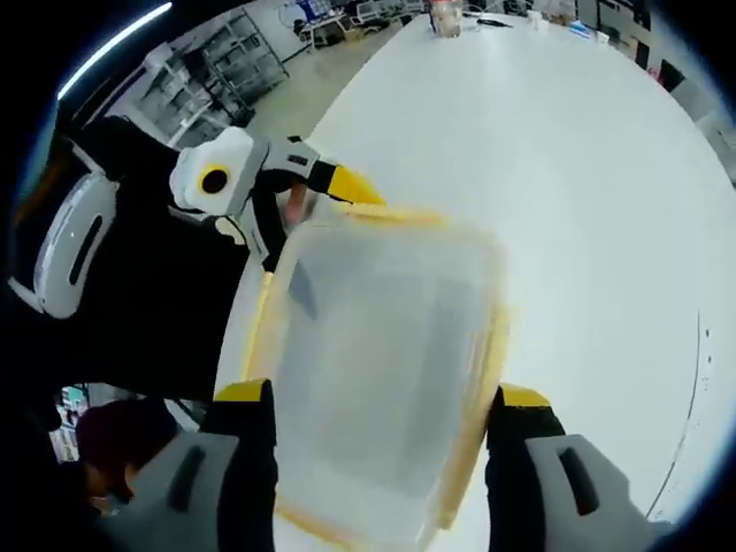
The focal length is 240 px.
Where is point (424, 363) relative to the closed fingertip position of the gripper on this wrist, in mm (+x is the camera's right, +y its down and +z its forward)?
(24, 9, 51)

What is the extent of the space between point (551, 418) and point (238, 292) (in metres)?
0.318

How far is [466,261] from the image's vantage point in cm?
19.7

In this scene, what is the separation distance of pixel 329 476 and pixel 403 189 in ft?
0.964

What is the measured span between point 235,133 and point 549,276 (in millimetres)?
293

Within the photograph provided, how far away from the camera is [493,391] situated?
0.091 metres

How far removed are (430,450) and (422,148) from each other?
0.309 metres

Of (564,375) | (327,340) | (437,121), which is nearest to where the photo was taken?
(564,375)

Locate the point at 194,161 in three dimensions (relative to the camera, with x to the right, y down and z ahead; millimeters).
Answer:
(-151, -97, 137)

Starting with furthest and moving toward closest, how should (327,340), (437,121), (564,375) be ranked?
(437,121)
(327,340)
(564,375)

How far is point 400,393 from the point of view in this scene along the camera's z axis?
0.577 ft

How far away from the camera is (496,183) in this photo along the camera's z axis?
214 millimetres

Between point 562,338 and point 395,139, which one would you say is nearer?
point 562,338

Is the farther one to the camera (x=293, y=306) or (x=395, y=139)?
(x=395, y=139)

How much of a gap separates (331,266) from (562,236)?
226 mm

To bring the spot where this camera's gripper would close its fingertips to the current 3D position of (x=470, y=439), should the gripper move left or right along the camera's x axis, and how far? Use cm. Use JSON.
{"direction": "right", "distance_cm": 2.9}

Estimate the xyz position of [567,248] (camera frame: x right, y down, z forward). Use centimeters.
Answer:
(16.8, -2.9, 17.0)

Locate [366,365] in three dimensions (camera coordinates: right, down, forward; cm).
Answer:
(-1.1, 6.9, 19.2)

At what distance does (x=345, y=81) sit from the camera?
2.090 meters

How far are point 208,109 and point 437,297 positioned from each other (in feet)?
11.888

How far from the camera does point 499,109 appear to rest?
0.829ft

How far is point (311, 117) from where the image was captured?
189.6 centimetres

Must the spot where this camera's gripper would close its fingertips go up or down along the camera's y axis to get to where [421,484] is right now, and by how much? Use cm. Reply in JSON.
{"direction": "down", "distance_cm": 10.8}

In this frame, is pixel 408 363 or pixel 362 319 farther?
pixel 362 319

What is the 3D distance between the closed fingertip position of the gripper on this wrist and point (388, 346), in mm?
65

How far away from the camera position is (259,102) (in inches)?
109.07

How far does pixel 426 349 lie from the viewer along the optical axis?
183mm
